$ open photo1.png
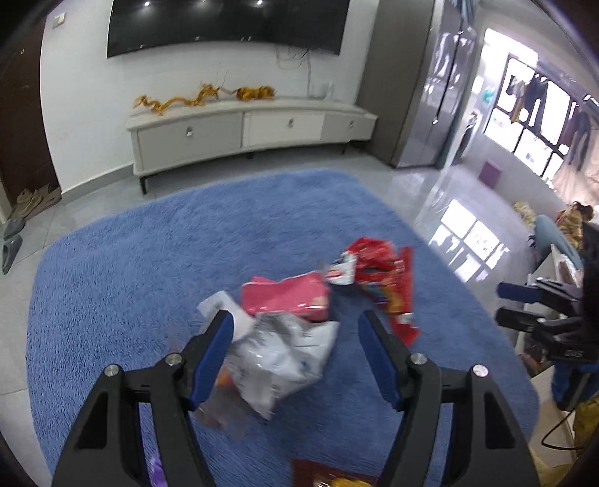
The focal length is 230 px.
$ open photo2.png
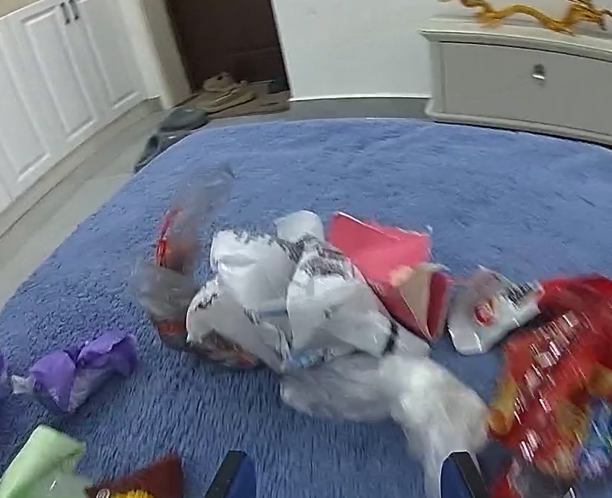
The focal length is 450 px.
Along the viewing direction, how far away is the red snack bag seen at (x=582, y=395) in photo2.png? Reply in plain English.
Roughly 5.1in from the viewpoint.

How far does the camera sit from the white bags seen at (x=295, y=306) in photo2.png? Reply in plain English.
About 6.4in.

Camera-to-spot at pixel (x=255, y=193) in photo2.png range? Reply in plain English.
The camera is 14.0in from the spot at pixel (x=255, y=193) in photo2.png.

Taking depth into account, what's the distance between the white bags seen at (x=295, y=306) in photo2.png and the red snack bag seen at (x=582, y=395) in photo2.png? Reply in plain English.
Looks like 4.3in.

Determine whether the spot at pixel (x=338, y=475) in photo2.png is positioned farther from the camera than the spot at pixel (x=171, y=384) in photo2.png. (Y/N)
N

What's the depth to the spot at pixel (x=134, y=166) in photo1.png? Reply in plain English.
Roughly 35.8in from the viewpoint.

